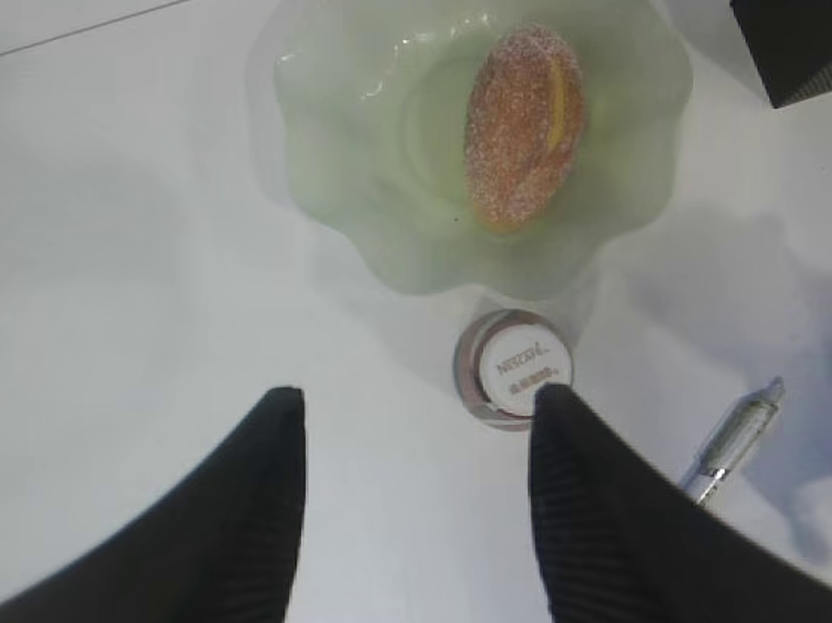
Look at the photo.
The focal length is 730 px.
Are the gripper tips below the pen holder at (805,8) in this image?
yes
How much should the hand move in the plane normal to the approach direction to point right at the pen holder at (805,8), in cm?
19.5 centimetres to the right, 5.1 centimetres up
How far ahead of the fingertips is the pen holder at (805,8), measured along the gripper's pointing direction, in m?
0.284 metres
